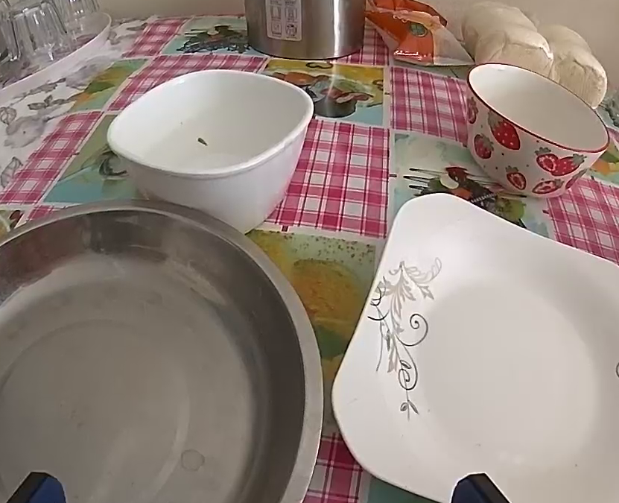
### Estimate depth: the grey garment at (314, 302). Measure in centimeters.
Not in this picture.

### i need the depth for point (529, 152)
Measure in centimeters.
27.1 cm.

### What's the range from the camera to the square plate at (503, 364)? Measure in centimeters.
21.5 cm.

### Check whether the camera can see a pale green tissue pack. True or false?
False.

